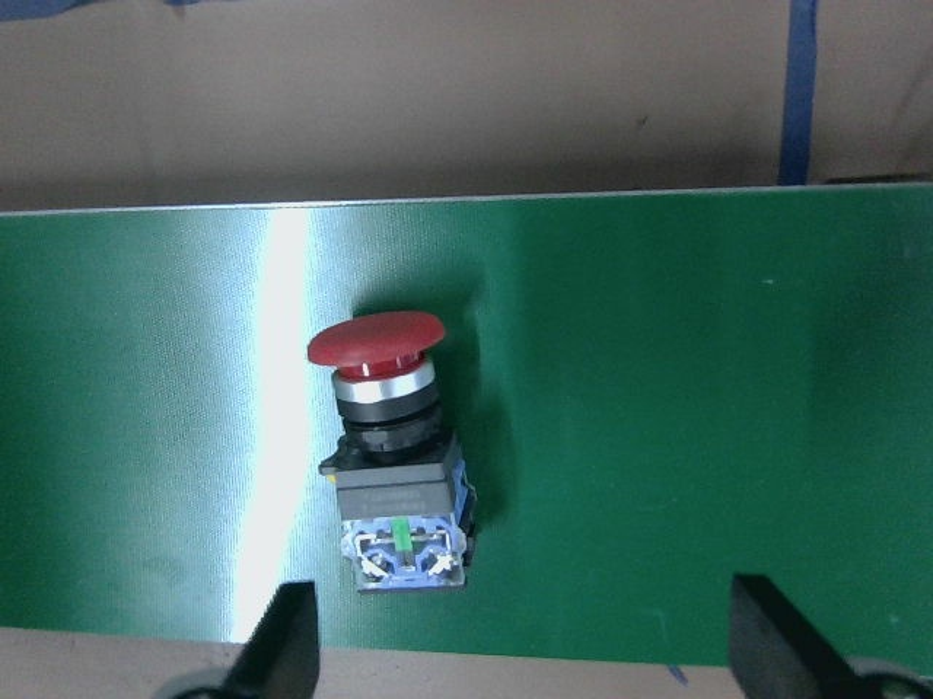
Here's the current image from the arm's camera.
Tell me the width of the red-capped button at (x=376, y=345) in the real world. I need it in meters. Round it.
0.02 m.
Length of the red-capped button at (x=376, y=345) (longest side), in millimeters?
37 mm.
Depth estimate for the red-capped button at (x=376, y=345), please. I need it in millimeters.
177 mm.
